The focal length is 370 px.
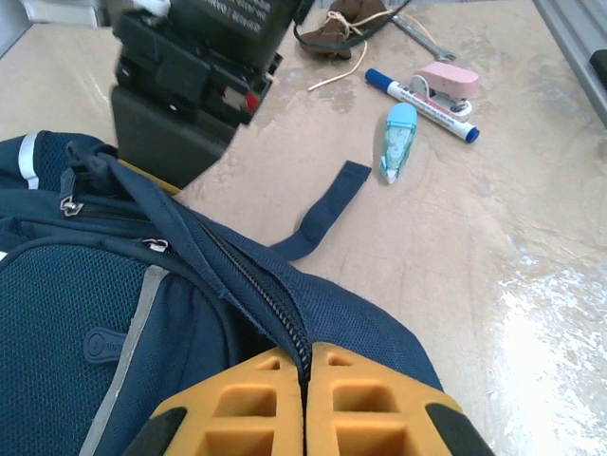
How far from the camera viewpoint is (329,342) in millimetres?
97

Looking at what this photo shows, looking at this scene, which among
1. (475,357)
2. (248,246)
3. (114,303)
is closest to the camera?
(248,246)

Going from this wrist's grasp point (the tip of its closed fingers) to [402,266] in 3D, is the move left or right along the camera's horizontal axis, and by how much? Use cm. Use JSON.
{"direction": "right", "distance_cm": 7.2}

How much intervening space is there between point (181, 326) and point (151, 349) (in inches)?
0.59

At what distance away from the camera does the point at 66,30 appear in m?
0.53

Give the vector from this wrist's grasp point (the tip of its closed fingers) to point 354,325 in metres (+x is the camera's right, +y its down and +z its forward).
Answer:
(0.014, -0.007, 0.014)

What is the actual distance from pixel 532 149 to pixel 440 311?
0.18 meters

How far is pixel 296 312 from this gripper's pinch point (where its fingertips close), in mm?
14

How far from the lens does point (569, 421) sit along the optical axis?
20.5 centimetres

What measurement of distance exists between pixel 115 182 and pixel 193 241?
0.09 metres

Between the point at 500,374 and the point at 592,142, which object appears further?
the point at 592,142

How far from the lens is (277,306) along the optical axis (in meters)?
0.09

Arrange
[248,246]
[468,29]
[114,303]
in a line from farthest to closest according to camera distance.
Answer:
[468,29] > [114,303] > [248,246]

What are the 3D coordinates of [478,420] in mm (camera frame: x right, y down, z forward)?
(101, 109, 209)

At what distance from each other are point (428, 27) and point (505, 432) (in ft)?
1.42

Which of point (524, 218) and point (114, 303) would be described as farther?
point (524, 218)

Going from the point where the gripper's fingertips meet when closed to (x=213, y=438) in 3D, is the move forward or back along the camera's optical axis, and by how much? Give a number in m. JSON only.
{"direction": "back", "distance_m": 0.033}

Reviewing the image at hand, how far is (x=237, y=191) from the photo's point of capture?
0.32m

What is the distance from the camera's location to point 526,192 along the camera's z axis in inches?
11.60

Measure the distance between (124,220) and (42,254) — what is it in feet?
0.13

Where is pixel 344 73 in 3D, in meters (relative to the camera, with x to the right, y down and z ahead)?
(0.049, -0.169, 0.405)

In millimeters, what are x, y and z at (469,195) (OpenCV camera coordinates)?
(136, -26, 298)

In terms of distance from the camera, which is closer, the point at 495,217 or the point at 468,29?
the point at 495,217

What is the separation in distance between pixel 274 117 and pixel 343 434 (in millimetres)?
349

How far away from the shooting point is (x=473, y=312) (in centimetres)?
24.4

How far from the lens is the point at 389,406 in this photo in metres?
0.07

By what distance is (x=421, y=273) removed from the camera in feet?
0.87
